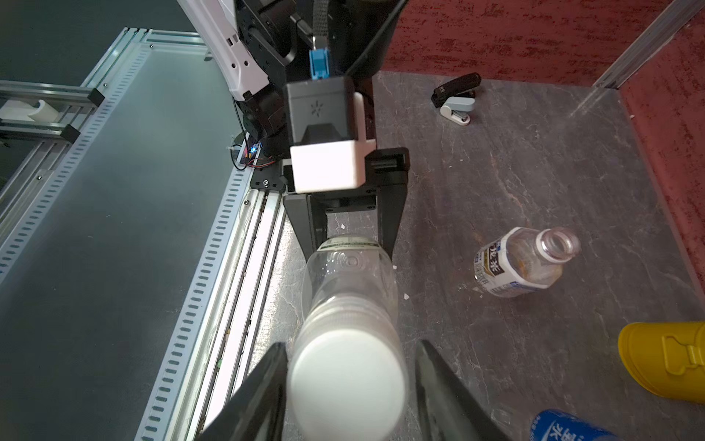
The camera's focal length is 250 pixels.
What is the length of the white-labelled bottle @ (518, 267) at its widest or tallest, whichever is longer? close to 110 mm
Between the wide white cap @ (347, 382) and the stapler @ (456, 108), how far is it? About 577 mm apart.
